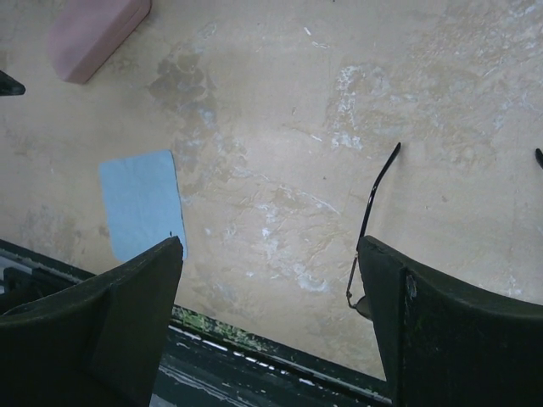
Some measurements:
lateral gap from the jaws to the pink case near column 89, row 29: left 22 cm
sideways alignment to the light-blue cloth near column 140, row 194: left 18 cm
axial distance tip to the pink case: 33 cm
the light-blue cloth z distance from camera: 43 cm
